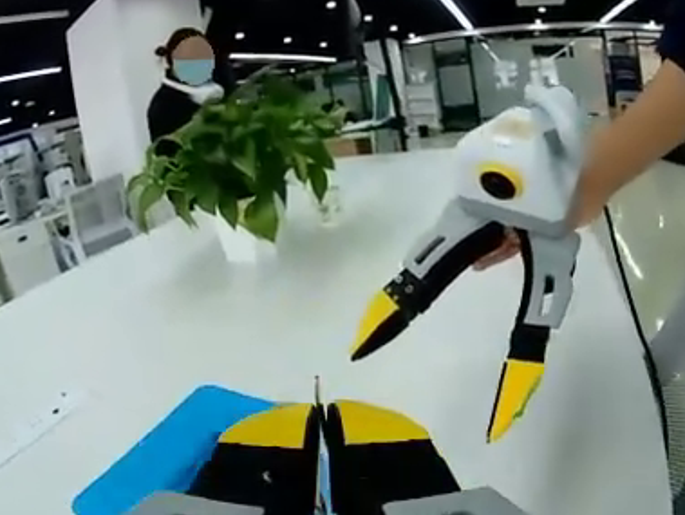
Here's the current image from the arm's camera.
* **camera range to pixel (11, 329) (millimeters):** 539
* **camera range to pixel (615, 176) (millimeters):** 223
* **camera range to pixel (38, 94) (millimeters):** 3781
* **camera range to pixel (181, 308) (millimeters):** 565
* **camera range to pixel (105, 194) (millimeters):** 2245
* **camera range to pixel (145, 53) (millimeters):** 2610
